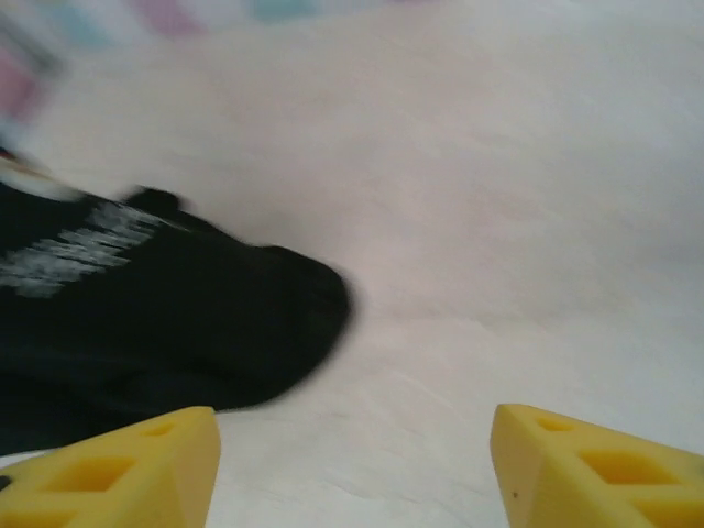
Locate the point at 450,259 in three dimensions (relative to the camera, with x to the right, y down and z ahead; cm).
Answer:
(7.8, -0.5, 32.5)

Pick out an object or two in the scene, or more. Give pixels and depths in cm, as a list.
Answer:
- t-shirt (165,319): 24.0 cm

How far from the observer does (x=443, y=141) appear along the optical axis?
370 millimetres

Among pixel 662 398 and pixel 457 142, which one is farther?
pixel 457 142

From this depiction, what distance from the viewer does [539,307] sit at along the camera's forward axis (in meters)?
0.289

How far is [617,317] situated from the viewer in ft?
0.885

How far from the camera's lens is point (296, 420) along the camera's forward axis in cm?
31.7

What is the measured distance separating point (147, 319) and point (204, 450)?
0.166 m

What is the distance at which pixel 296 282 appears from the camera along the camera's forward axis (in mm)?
328

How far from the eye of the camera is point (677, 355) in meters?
0.251

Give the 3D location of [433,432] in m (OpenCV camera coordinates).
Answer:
(0.057, 0.109, 0.281)

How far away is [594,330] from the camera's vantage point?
0.890ft

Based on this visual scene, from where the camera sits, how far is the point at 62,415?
0.236 meters

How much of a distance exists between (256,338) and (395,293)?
109mm

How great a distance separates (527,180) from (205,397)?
28.0 cm

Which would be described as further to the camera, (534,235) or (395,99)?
(395,99)

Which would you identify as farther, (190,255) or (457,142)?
(457,142)

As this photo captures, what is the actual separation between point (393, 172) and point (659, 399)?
0.812ft
